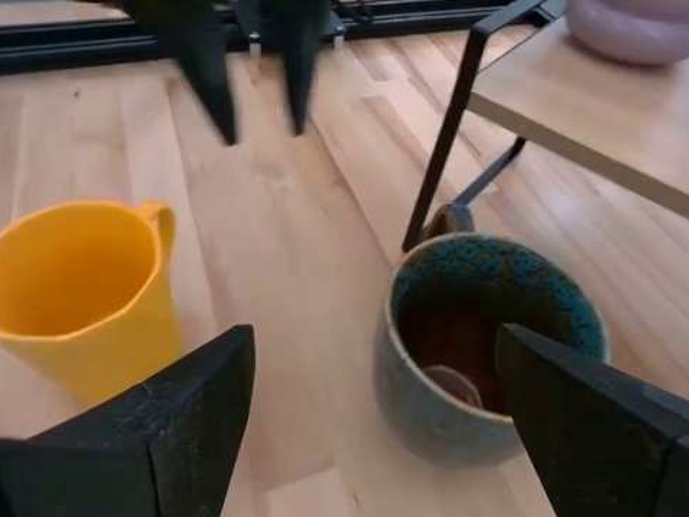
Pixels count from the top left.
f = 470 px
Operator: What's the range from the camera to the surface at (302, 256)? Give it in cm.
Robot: It's 37 cm away.
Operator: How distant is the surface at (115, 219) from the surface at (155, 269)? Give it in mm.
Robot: 54 mm or so.
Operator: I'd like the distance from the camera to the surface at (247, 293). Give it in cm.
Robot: It's 34 cm away.
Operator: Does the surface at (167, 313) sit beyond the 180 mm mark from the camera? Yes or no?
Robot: yes
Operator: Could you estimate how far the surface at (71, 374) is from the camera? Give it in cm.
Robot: The surface at (71, 374) sits about 23 cm away.
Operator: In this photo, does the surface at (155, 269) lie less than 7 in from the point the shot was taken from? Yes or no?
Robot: no
